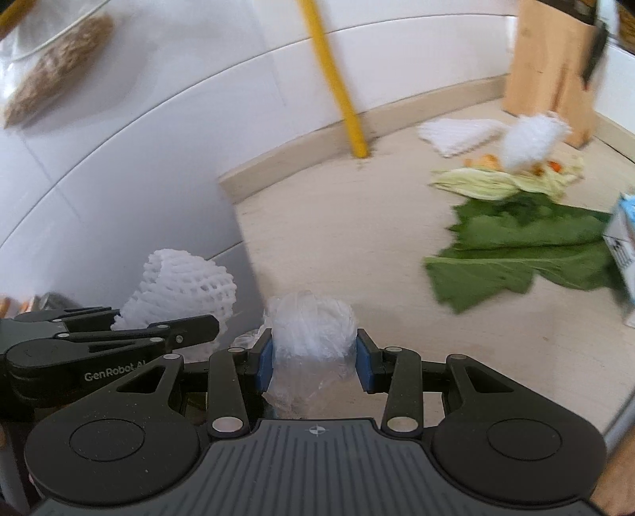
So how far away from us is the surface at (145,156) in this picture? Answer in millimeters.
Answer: Roughly 306 mm.
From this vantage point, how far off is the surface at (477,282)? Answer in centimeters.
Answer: Looks like 20.0 cm.
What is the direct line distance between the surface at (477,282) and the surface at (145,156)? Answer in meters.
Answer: It comes to 0.381 m.
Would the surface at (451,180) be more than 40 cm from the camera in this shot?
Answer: no
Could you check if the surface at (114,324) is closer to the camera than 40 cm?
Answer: yes
